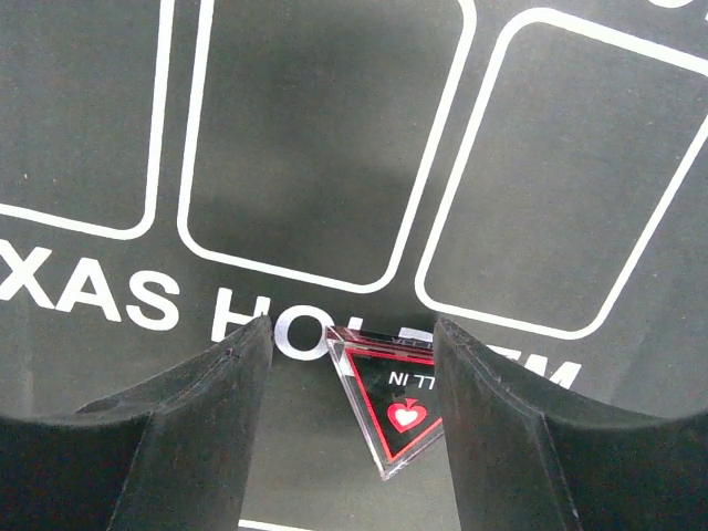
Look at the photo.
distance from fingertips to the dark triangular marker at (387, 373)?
Approximately 0.9 inches.
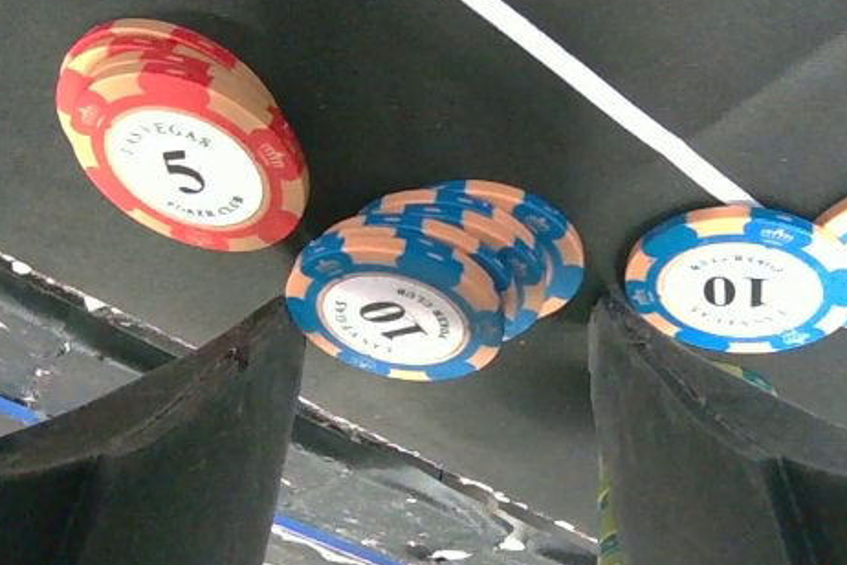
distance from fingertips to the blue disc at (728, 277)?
Approximately 2.2 inches.
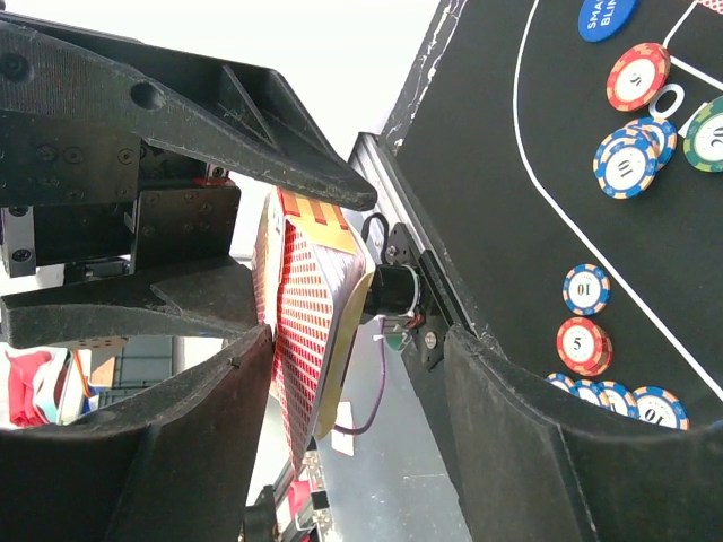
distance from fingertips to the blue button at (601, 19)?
Approximately 13.6 inches.
